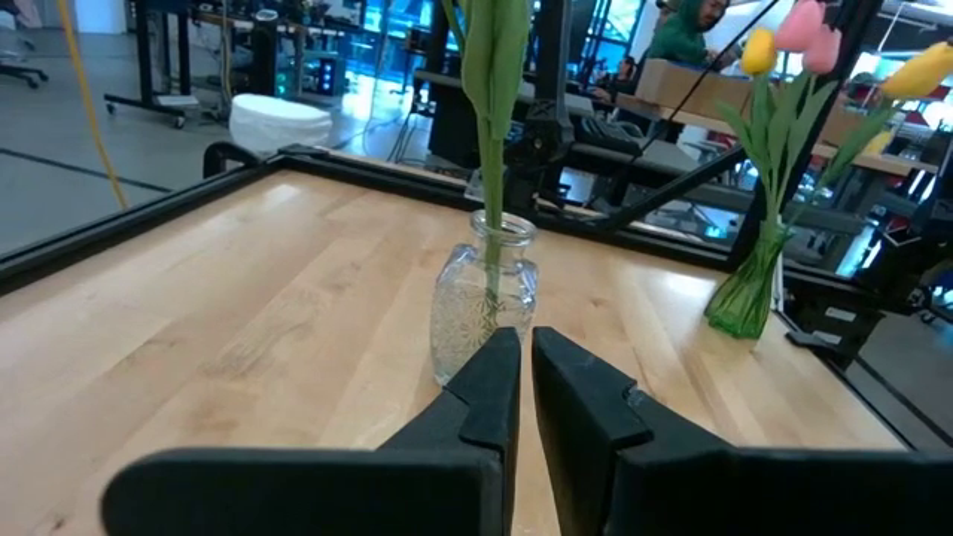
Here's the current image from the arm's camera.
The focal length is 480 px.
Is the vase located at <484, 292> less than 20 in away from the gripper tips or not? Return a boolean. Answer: true
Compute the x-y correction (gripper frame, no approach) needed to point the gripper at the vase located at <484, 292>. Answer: 0.3 in to the left, then 2.6 in down
